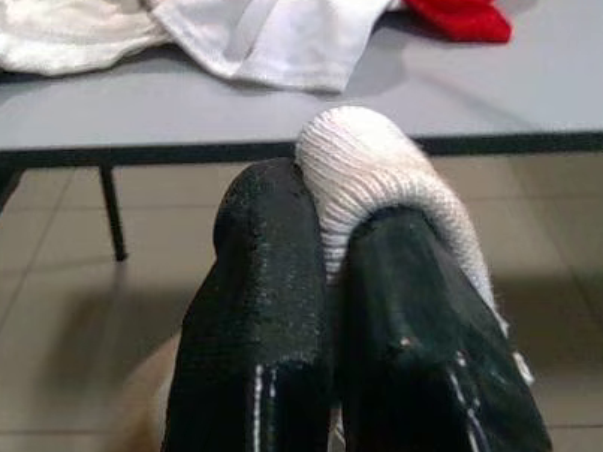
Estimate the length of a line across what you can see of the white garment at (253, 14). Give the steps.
Physical size ≈ 15.1 cm
Edge pixels: (158, 7), (372, 24)
Size in pixels = √((372 − 158)² + (24 − 7)²) = 215 px
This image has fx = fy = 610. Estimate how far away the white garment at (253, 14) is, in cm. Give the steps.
Depth = focal length × physical size ÷ size in pixels = 610 × 15.1 ÷ 215 = 42.8 cm
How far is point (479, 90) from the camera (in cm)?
37.6
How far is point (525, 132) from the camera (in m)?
0.336
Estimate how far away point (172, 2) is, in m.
0.429
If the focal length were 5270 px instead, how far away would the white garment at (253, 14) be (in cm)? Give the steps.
Depth = focal length × physical size ÷ size in pixels = 5270 × 15.1 ÷ 215 = 370.1 cm
